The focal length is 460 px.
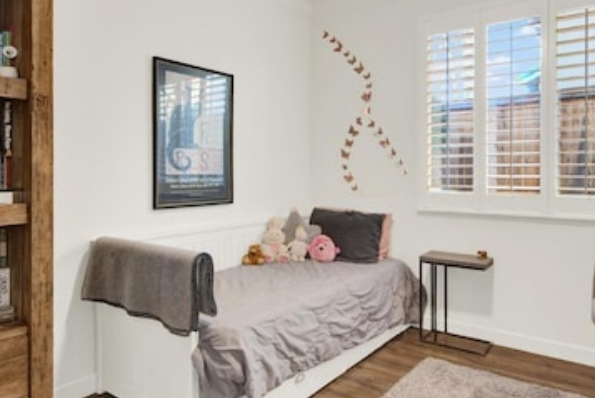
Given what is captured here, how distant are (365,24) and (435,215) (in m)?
1.71

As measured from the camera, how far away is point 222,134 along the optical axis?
3328mm

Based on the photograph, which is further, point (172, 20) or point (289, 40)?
point (289, 40)

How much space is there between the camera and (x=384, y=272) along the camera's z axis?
3248mm

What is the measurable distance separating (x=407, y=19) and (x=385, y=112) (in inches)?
29.7

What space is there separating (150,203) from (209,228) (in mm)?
509

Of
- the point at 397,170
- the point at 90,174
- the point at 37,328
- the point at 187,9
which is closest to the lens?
the point at 37,328

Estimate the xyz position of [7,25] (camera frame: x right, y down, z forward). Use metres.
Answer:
(-1.29, -0.78, 2.06)

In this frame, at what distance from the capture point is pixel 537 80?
294 cm

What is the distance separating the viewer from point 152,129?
285 cm

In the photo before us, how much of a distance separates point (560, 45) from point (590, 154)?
0.73 m

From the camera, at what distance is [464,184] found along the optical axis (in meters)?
3.33

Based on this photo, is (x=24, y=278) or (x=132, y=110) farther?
(x=132, y=110)

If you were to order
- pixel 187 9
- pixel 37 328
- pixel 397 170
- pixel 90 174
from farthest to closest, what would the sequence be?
pixel 397 170, pixel 187 9, pixel 90 174, pixel 37 328

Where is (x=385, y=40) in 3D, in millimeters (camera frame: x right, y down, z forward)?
(732, -1310, 3654)

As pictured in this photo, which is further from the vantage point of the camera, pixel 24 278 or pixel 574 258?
pixel 574 258

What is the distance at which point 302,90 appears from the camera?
4.09 metres

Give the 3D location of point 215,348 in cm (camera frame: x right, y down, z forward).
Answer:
(-36, 66, 208)

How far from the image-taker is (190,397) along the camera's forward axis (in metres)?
2.10

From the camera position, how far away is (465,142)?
3.28 meters

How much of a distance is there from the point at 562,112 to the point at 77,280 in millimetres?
3097

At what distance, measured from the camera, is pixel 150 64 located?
9.26 ft

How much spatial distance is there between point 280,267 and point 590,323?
2.05 m
